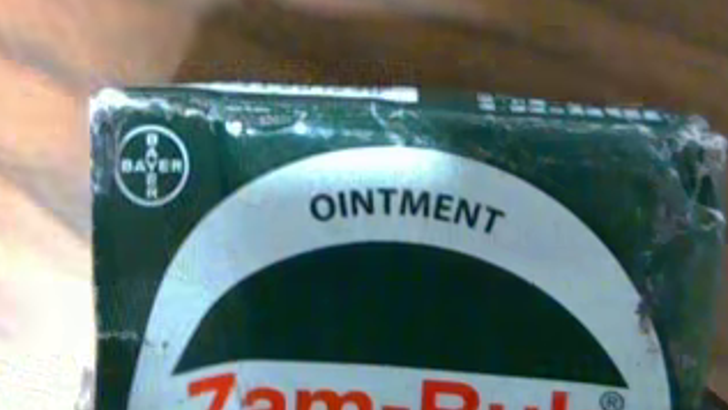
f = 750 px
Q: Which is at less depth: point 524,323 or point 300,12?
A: It's point 524,323.
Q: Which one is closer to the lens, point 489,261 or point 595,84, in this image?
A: Looks like point 489,261.
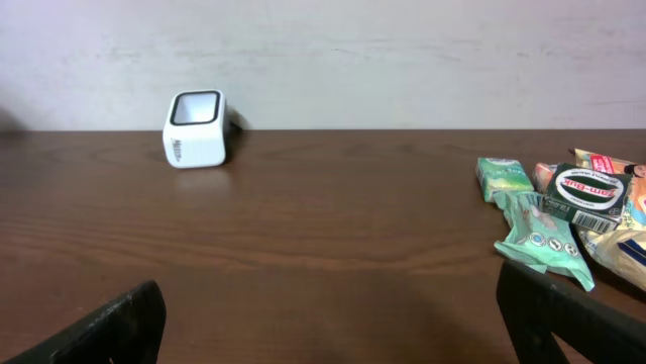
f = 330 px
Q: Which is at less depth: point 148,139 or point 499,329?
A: It's point 499,329.
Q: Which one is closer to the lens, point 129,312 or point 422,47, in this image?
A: Looks like point 129,312.
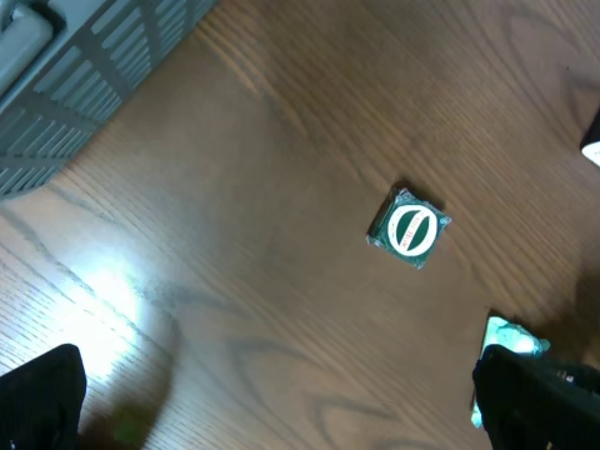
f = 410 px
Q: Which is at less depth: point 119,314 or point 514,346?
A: It's point 119,314.
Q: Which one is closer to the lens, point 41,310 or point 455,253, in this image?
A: Looks like point 41,310.
